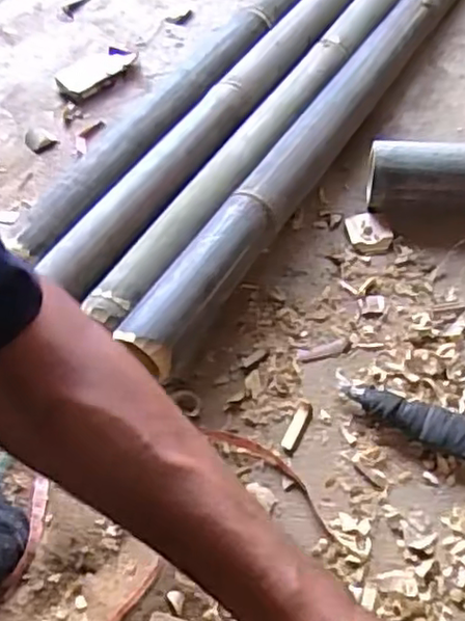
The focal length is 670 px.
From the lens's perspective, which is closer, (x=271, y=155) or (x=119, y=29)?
(x=271, y=155)

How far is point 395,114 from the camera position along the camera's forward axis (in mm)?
860

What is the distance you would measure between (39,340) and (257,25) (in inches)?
28.57

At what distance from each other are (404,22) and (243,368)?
1.827 ft

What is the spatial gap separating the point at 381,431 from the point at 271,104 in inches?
16.02

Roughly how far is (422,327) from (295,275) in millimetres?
140

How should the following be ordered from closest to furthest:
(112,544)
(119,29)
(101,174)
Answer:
(112,544), (101,174), (119,29)

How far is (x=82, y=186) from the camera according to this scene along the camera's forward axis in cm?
71.4

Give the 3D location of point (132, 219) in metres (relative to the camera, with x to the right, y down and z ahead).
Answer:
(-0.105, -0.097, 0.693)

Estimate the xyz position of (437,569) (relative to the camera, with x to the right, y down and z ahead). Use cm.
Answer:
(15.8, 19.6, 55.0)

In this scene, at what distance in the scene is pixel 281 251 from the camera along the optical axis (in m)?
0.734

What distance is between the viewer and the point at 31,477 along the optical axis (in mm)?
604

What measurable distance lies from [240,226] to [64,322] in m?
0.335

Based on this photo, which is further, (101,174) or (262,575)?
(101,174)

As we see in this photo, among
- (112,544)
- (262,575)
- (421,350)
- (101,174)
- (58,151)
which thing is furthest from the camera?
(58,151)

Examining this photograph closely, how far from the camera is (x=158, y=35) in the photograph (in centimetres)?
100.2

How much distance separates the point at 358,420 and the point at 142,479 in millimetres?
327

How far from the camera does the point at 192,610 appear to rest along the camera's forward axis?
1.739ft

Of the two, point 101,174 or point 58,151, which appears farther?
point 58,151

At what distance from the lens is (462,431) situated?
58.8cm

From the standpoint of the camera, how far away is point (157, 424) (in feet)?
1.149

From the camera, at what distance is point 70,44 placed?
3.310 feet

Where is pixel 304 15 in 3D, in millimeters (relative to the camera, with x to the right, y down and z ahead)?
(102, -417, 894)
